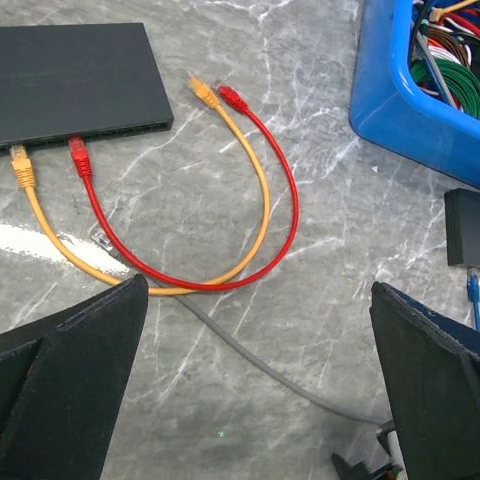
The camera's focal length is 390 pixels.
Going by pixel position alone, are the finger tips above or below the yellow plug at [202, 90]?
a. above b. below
b. below
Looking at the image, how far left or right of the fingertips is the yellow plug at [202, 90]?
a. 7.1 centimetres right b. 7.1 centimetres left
b. 7.1 centimetres left
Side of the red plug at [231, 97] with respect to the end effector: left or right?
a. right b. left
b. left
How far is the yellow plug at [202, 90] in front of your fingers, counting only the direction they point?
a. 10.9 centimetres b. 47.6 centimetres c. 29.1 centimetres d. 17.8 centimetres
c. 29.1 centimetres
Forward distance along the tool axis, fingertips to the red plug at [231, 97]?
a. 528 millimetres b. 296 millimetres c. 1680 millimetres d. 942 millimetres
b. 296 millimetres
